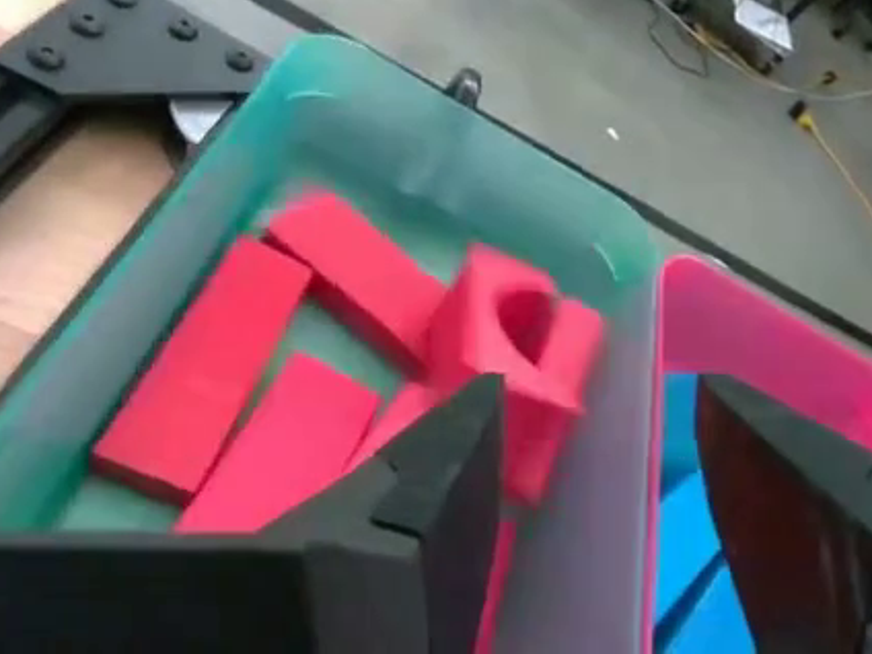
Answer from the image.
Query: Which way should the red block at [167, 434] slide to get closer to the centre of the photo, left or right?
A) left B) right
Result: B
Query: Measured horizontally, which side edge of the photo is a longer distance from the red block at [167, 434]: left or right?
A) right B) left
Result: A
